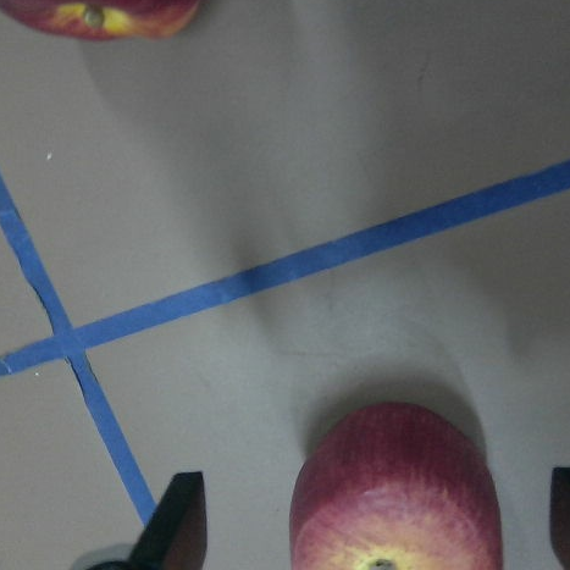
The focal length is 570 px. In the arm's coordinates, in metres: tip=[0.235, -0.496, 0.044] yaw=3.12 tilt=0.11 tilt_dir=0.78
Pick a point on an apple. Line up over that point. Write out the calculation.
Apple: pixel (396, 490)
Going straight down, the gripper lands at: (374, 482)
Gap right in the picture ~ 0.006 m
Gap up in the picture ~ -0.001 m
Picture right, in the arm's axes = (cos(yaw), sin(yaw)) = (cos(3.12), sin(3.12)) = (-1.000, 0.022)
Picture up, in the arm's axes = (-sin(yaw), cos(yaw)) = (-0.022, -1.000)
Move = gap right * picture right + gap up * picture up = 0.006 * (-1.000, 0.022) + (-0.001) * (-0.022, -1.000) = (-0.006, 0.001) m
Target = tip + move = (0.235, -0.496) + (-0.006, 0.001) = (0.229, -0.495) m
Length of the move = sqrt((-0.006)**2 + 0.001**2) = 0.006 m
Lined up already (within 0.02 m)? 0.006 < 0.02, so yes
